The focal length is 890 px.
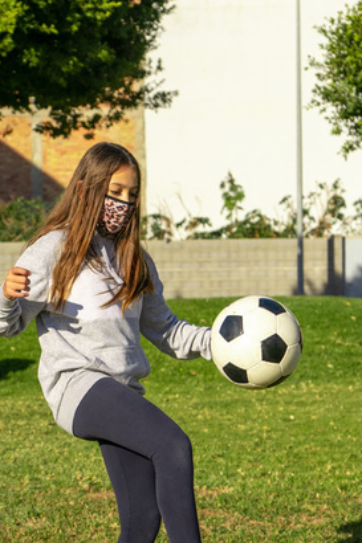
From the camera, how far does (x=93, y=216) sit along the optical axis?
3247mm

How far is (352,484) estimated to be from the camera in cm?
629

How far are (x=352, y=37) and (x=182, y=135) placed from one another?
14.6 meters

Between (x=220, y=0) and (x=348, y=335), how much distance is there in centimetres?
2154

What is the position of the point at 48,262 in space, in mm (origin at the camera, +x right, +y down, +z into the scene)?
(-479, -31, 3183)

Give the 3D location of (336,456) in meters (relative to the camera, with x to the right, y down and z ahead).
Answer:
(1.29, 1.54, 7.37)

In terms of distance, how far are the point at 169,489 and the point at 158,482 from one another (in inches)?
1.7

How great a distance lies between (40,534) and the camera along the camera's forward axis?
5010mm

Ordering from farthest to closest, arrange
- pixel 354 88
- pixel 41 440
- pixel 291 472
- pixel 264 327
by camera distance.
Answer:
1. pixel 354 88
2. pixel 41 440
3. pixel 291 472
4. pixel 264 327

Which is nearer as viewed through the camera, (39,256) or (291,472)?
(39,256)

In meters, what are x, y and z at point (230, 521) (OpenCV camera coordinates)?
(0.30, 1.51, 5.31)

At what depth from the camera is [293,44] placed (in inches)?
1340

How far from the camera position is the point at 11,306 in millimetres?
3062

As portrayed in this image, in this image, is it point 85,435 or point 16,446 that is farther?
point 16,446

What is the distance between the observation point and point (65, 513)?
18.0 ft

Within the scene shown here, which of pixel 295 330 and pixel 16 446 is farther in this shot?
pixel 16 446

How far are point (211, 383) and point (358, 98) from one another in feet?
28.4

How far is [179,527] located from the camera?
9.67 feet

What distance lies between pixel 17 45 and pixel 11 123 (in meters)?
16.0

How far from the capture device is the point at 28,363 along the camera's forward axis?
14.1 metres

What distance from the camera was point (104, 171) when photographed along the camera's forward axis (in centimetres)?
327

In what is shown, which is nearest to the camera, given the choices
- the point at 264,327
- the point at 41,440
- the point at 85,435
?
the point at 85,435

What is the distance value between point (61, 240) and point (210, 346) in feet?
2.56
